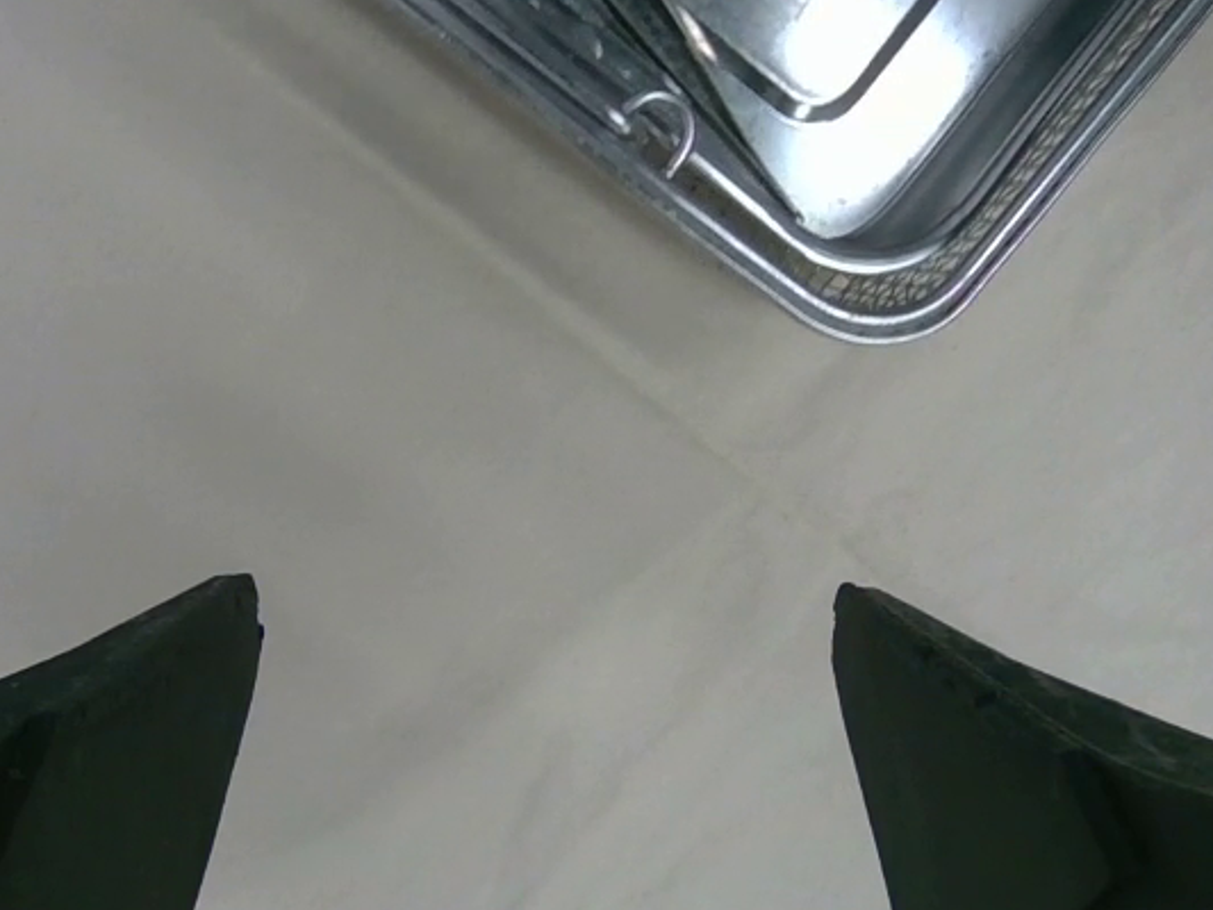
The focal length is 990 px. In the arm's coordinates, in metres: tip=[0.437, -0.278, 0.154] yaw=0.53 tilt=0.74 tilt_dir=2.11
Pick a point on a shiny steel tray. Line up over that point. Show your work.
Shiny steel tray: pixel (845, 89)
Going straight down, the gripper lands at: (554, 483)
Offset right in the image: about 0.075 m
Offset up in the image: about 0.104 m
Image right, in the arm's axes = (cos(yaw), sin(yaw)) = (cos(0.53), sin(0.53)) = (0.863, 0.506)
Image up, in the arm's axes = (-sin(yaw), cos(yaw)) = (-0.506, 0.863)
Move = offset right * image right + offset up * image up = 0.075 * (0.863, 0.506) + 0.104 * (-0.506, 0.863) = (0.012, 0.128) m
New position = tip + move = (0.437, -0.278) + (0.012, 0.128) = (0.449, -0.150) m
Distance to move = sqrt(0.012^2 + 0.128^2) = 0.129 m
Lined up already (within 0.02 m)? 0.129 >= 0.02, so no
